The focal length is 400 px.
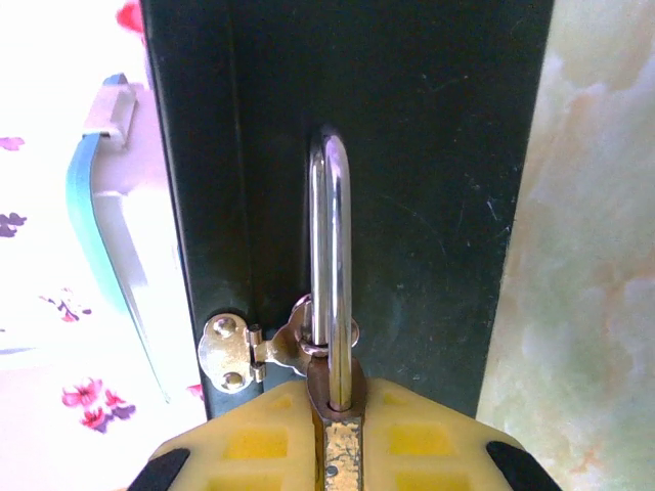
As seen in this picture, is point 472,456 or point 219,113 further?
point 219,113

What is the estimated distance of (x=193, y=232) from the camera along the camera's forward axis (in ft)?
0.294

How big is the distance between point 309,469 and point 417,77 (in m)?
0.082

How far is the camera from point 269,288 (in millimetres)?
98

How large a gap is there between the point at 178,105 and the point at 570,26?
0.273 feet

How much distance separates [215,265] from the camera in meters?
0.093

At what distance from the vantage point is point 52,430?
0.716 meters

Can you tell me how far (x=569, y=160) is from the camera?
87 millimetres

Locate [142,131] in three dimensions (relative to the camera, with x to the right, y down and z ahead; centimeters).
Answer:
(-16.4, -10.0, 34.6)

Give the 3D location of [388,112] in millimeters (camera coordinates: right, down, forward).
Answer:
(13, -30, 90)

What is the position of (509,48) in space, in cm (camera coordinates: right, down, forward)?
(4.1, -4.6, 9.1)

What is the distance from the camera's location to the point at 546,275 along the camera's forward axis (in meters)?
0.097

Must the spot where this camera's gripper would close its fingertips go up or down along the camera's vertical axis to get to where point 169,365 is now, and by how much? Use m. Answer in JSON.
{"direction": "down", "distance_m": 0.089}

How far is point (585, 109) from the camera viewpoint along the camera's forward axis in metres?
0.082

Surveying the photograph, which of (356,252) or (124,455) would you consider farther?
(124,455)

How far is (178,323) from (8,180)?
1.219 ft

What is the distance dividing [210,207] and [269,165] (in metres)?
0.016

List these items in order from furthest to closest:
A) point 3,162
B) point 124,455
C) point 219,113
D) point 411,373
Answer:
1. point 124,455
2. point 3,162
3. point 411,373
4. point 219,113

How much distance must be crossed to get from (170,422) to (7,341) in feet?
1.144

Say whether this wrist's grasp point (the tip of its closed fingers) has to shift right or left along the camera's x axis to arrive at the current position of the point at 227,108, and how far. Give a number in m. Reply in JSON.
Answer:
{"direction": "left", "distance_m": 0.023}

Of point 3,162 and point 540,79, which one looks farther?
point 3,162

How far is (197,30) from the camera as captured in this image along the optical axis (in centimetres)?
7.4

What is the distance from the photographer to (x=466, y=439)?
6.5 cm

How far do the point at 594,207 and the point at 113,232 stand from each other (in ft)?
1.015

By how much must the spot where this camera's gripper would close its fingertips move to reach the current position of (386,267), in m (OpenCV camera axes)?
(0.013, -0.031, 0.013)

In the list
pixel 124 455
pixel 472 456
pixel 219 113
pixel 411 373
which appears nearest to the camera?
pixel 472 456

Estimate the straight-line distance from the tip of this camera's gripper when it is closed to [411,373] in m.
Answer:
0.038
